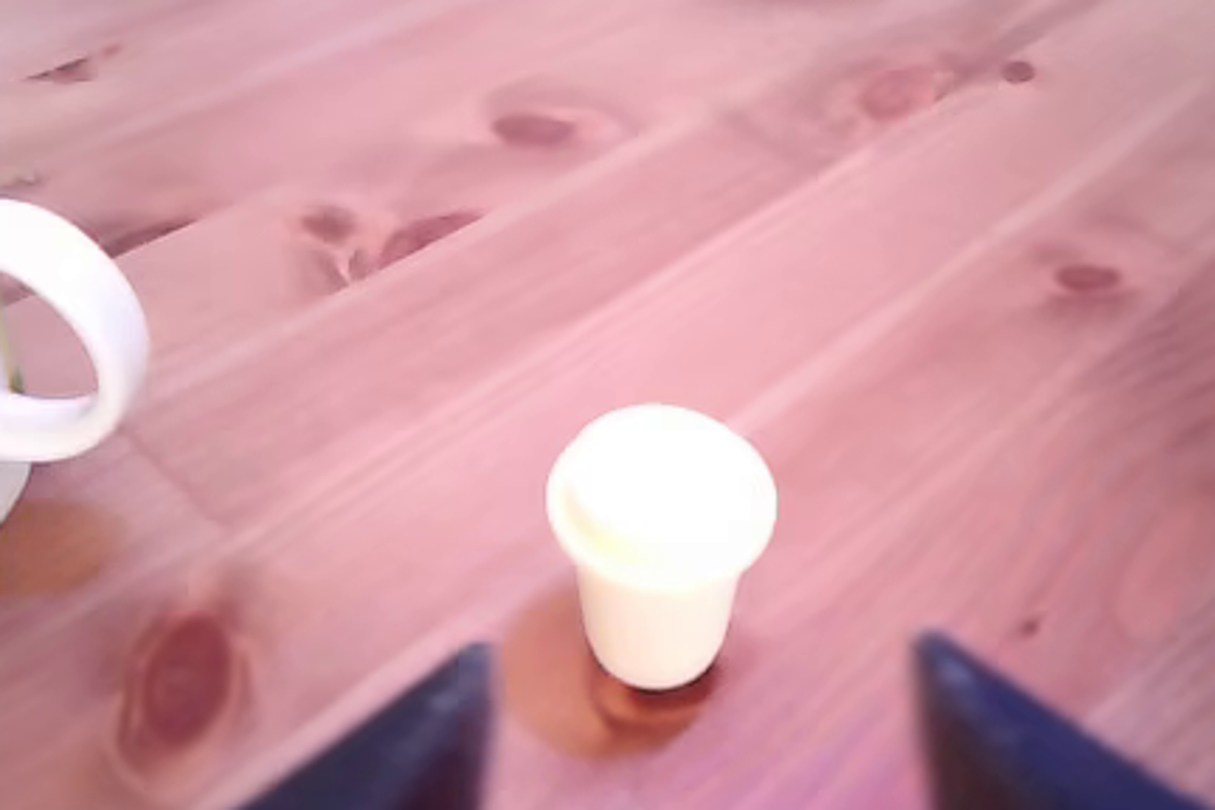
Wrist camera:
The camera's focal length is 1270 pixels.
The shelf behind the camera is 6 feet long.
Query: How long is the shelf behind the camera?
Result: The shelf behind the camera is 6 feet long.
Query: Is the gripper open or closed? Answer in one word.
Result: Open
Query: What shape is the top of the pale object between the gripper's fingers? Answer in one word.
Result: Round
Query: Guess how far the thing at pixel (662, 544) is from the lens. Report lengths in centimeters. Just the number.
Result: 19.3
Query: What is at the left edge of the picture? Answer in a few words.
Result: Part of a white ring-shaped object
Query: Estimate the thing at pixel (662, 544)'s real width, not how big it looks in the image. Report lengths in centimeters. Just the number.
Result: 3.4
